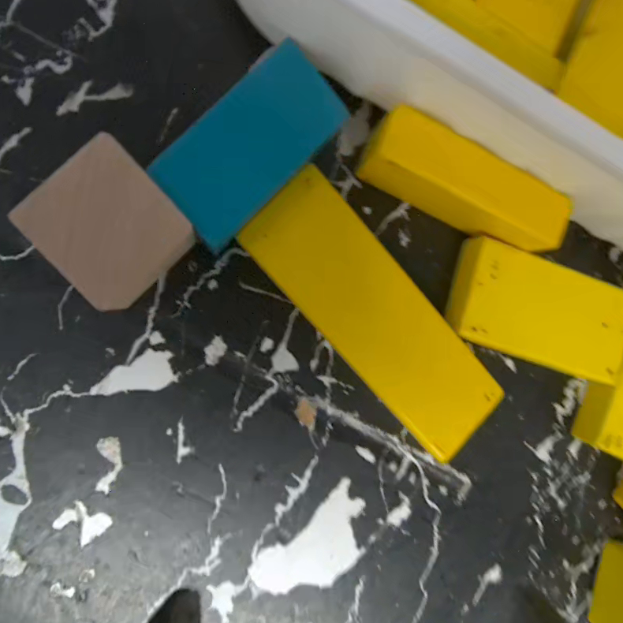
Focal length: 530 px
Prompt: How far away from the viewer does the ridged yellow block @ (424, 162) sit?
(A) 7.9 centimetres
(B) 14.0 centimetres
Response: (B)

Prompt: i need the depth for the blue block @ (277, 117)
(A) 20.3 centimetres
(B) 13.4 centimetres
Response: (B)

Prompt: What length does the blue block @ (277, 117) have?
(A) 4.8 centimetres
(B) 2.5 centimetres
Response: (A)

